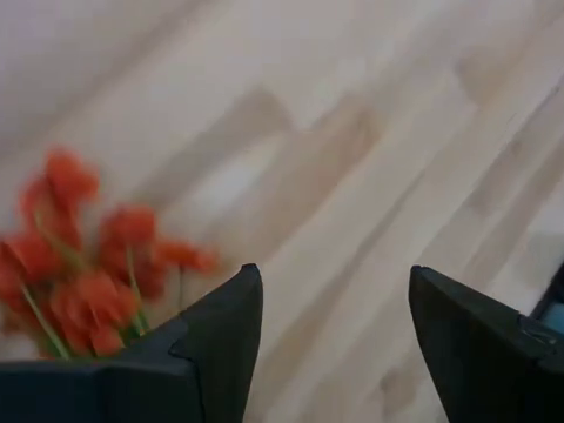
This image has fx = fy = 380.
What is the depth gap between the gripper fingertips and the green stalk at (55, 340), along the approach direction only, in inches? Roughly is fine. 2 in.
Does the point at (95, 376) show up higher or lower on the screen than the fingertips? Lower.
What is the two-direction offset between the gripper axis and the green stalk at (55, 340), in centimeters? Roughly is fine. Left: 13 cm, then down: 6 cm.
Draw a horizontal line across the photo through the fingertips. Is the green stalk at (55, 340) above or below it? Below.
